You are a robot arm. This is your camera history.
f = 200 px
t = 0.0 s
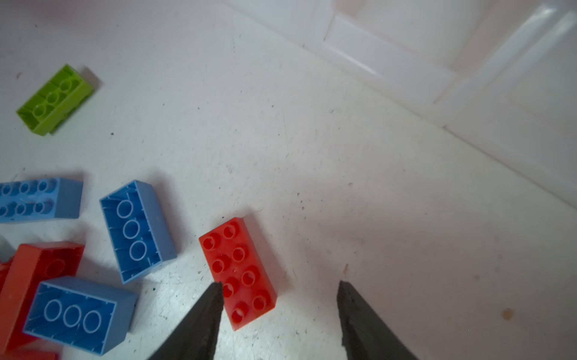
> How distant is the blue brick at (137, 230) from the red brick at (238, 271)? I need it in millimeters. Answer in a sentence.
The real-world distance between the red brick at (238, 271) and the blue brick at (137, 230) is approximately 90 mm.
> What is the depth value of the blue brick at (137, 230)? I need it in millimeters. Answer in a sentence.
The camera sees the blue brick at (137, 230) at a depth of 163 mm.
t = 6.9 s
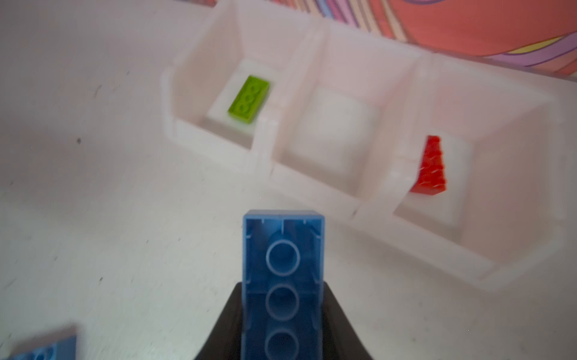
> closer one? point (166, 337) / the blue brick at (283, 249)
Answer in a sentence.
For point (166, 337) versus the blue brick at (283, 249), closer to the camera is the blue brick at (283, 249).
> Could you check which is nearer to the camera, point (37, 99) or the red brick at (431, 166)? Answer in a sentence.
Comparing point (37, 99) and the red brick at (431, 166), the smaller distance from the camera belongs to the red brick at (431, 166).
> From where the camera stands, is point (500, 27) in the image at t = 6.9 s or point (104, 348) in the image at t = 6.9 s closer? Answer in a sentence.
Of point (500, 27) in the image at t = 6.9 s and point (104, 348) in the image at t = 6.9 s, the one in front from the camera's view is point (104, 348) in the image at t = 6.9 s.
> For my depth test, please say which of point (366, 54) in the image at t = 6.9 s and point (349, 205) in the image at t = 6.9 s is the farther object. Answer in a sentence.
Of the two, point (366, 54) in the image at t = 6.9 s and point (349, 205) in the image at t = 6.9 s, the farther is point (366, 54) in the image at t = 6.9 s.
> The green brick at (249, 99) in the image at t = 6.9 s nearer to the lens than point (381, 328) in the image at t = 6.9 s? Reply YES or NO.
NO
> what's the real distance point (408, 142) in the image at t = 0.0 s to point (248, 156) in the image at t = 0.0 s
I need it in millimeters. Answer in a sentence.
Point (408, 142) in the image at t = 0.0 s and point (248, 156) in the image at t = 0.0 s sit about 136 mm from each other.
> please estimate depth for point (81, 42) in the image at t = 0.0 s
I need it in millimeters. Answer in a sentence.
Point (81, 42) in the image at t = 0.0 s lies at roughly 222 mm from the camera.
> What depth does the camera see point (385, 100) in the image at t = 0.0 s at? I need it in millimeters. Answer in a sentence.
Point (385, 100) in the image at t = 0.0 s appears at a camera distance of 178 mm.
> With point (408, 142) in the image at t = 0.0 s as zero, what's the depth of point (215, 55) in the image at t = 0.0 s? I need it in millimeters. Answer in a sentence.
The depth gap between point (408, 142) in the image at t = 0.0 s and the farther point (215, 55) in the image at t = 0.0 s is 34 mm.
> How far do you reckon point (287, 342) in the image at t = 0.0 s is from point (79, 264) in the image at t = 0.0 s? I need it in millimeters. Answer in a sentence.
From point (287, 342) in the image at t = 0.0 s to point (79, 264) in the image at t = 0.0 s it is 185 mm.
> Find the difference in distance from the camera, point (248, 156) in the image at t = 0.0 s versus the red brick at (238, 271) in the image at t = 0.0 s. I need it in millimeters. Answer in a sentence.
Along the depth axis, point (248, 156) in the image at t = 0.0 s lies beyond the red brick at (238, 271) in the image at t = 0.0 s by 34 mm.
